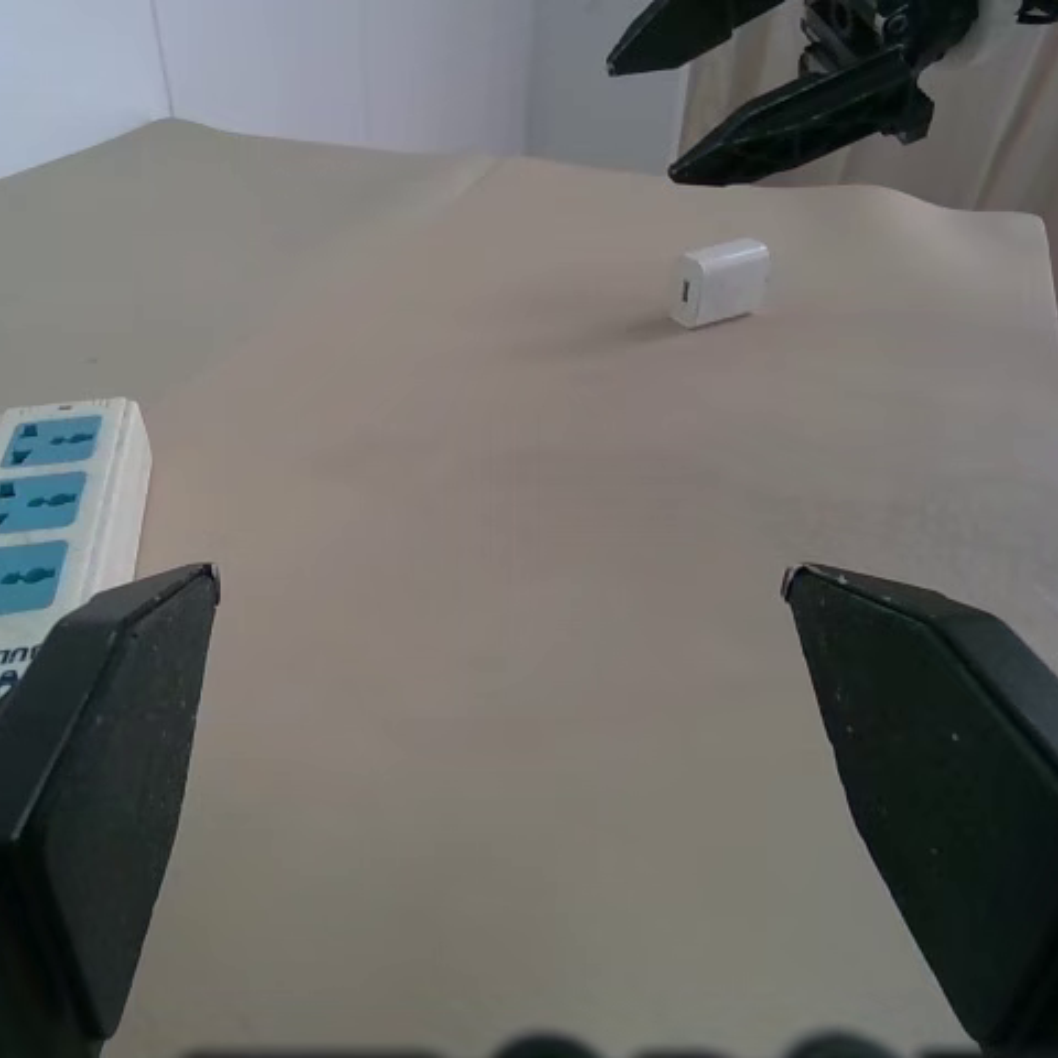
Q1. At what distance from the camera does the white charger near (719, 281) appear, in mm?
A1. Its depth is about 450 mm.

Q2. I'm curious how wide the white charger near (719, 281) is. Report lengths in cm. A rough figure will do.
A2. Something like 5 cm.

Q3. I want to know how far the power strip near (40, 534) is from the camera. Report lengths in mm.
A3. Depth: 272 mm.

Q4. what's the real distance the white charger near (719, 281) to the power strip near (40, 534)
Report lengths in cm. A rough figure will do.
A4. My estimate is 35 cm.

